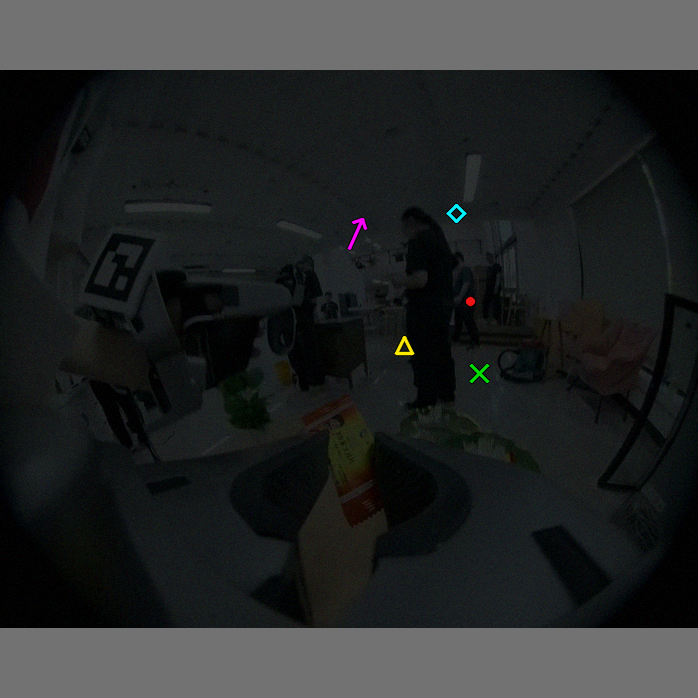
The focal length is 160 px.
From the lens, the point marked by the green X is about 1.8 m away.
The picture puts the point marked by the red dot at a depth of 2.5 m.
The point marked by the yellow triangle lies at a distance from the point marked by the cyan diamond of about 3.1 m.
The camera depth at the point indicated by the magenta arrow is 3.1 m.
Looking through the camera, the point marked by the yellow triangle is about 3.3 m away.
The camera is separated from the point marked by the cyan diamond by 2.5 m.
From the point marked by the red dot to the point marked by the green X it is 1.5 m.
